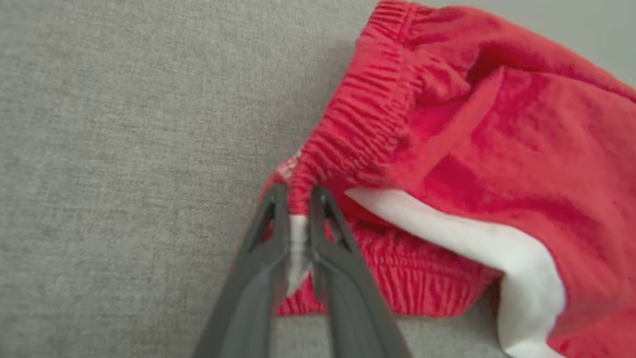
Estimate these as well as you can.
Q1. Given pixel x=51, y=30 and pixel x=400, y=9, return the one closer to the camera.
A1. Pixel x=51, y=30 is closest.

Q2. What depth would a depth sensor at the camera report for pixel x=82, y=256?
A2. Close to 97 mm.

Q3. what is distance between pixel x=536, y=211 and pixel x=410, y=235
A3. Looks like 44 mm.

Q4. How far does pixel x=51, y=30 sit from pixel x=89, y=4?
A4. Close to 20 mm.

